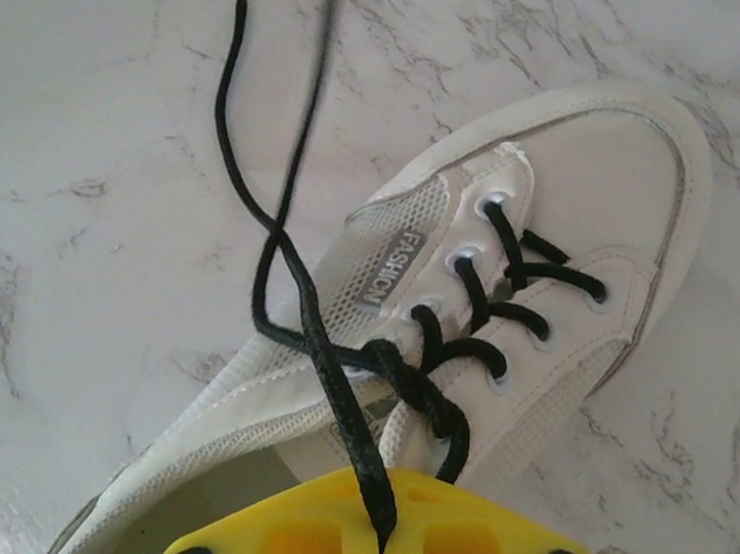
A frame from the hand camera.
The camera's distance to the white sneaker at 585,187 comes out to 150 millimeters.
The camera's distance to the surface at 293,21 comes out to 227 millimeters.
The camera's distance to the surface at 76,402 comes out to 184 millimeters.
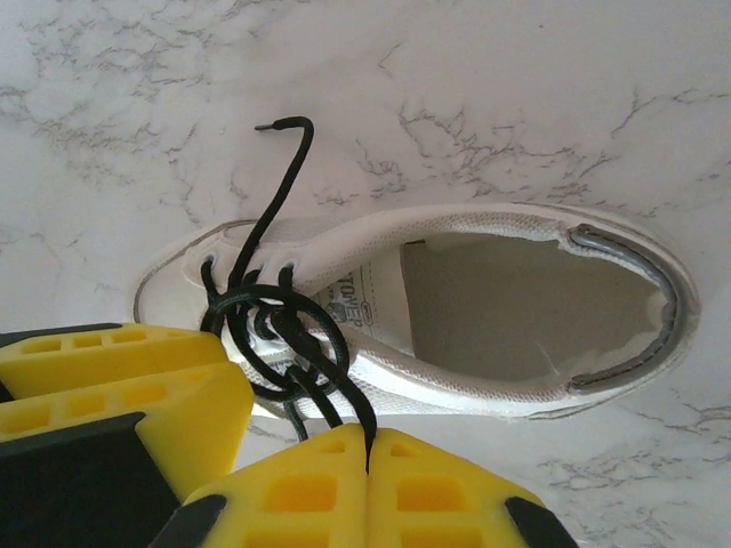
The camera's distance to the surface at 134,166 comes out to 281 millimeters.
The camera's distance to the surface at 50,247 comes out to 317 millimeters.
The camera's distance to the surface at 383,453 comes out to 77 millimeters.
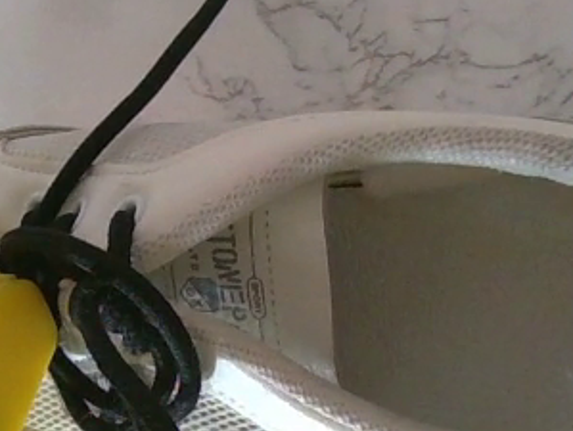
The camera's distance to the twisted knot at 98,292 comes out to 125 millimeters.
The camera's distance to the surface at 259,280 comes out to 141 millimeters.
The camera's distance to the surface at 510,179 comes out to 176 millimeters.
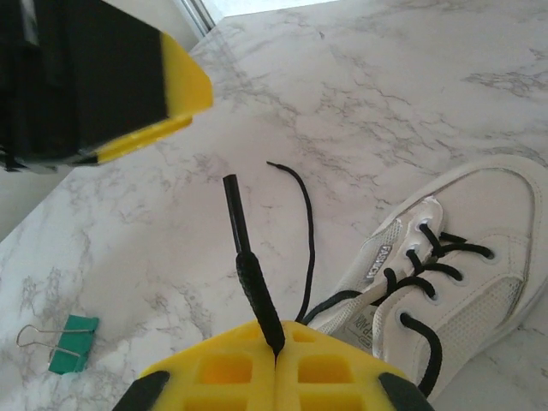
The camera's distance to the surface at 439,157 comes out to 268 millimeters.
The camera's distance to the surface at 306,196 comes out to 305 millimeters.
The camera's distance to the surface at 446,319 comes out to 141 millimeters.
